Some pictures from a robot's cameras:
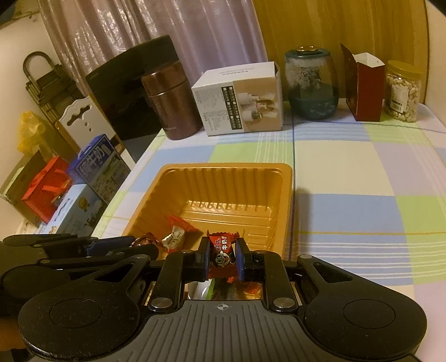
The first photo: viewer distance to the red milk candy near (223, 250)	13 centimeters
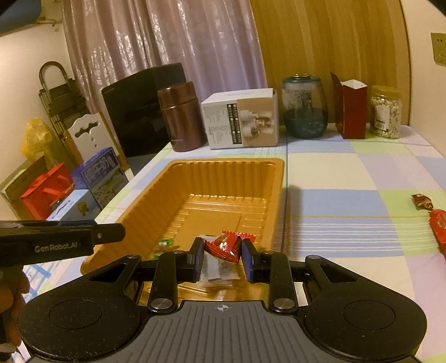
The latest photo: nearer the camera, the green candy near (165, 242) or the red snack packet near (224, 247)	the red snack packet
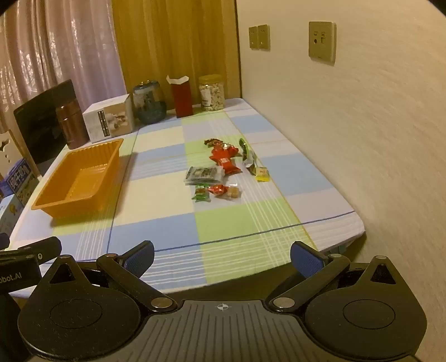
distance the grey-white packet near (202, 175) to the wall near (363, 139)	32 centimeters
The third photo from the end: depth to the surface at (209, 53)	118 centimeters
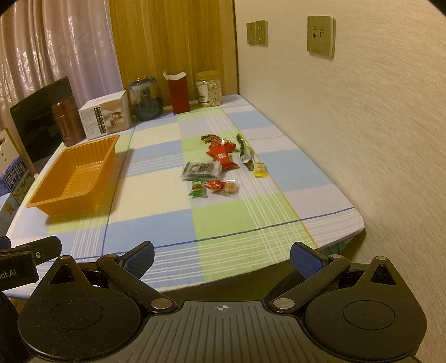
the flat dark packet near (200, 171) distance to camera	43 centimeters
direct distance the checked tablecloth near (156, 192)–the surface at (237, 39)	73 centimeters
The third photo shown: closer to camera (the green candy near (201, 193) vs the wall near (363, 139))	the wall
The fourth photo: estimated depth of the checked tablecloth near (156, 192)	42 centimeters
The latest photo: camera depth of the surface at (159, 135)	63 centimeters
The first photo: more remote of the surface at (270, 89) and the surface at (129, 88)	the surface at (129, 88)
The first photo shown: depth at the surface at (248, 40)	104 centimeters
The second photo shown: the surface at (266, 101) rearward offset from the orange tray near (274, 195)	19 centimeters
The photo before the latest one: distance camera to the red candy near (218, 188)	40 centimeters
